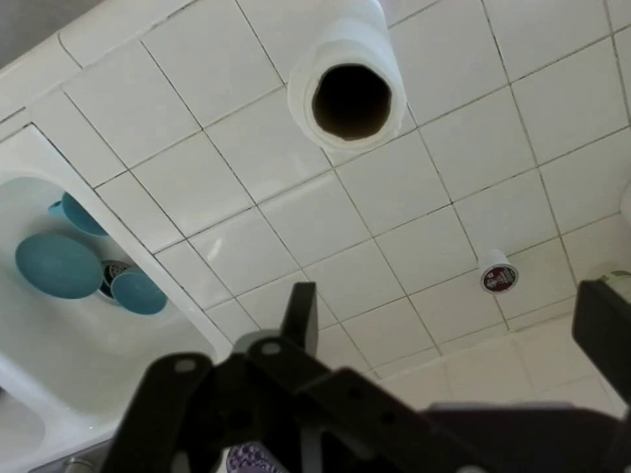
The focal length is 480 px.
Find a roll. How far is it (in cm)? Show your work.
Location: (356, 49)
Endpoints: (289, 76), (401, 76)
Apparent span = 401 - 289 = 112 px
True span: about 6.1 cm
Depth = focal length * true span / apparent span = 480 * 6.1 / 112 = 26.1 cm
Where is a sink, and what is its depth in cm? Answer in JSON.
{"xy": [53, 354], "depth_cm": 88.7}
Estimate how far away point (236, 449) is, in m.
0.59
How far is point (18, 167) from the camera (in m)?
0.59
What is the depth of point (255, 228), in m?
0.64
